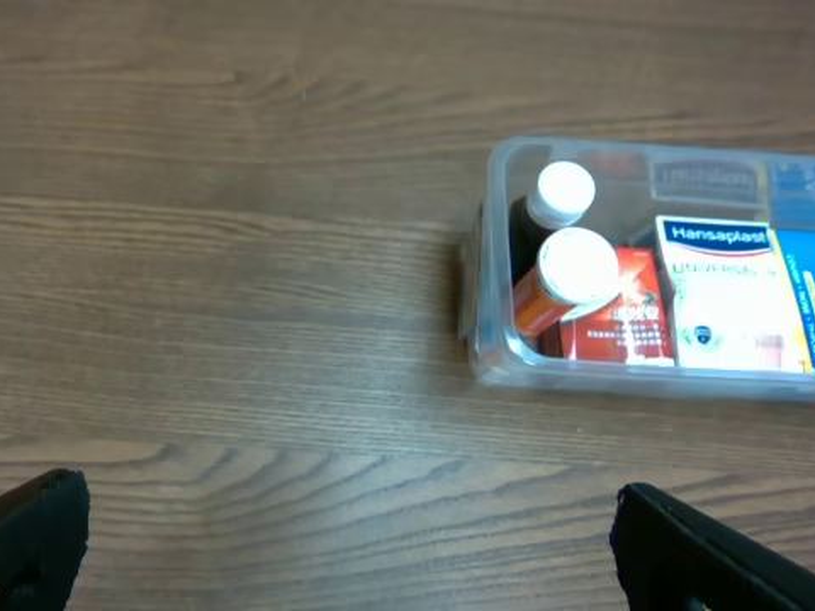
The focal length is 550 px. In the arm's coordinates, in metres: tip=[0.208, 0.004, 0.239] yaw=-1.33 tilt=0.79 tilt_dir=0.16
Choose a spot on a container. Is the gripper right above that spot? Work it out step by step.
Container: pixel (812, 194)
Going straight down, the gripper lands at: (314, 499)
Error right in the picture ≈ 0.301 m
Error up in the picture ≈ 0.179 m
Picture right, in the arm's axes = (cos(yaw), sin(yaw)) = (cos(-1.33), sin(-1.33)) = (0.238, -0.971)
Picture up, in the arm's axes = (-sin(yaw), cos(yaw)) = (0.971, 0.238)
Move = error right × picture right + error up × picture up = 0.301 × (0.238, -0.971) + 0.179 × (0.971, 0.238) = (0.245, -0.250) m
Target = tip + move = (0.208, 0.004) + (0.245, -0.250) = (0.453, -0.246) m
Distance to move = √(0.245² + (-0.250)²) = 0.350 m
Lined up (within 0.02 m)? 0.350 ≥ 0.02, so no
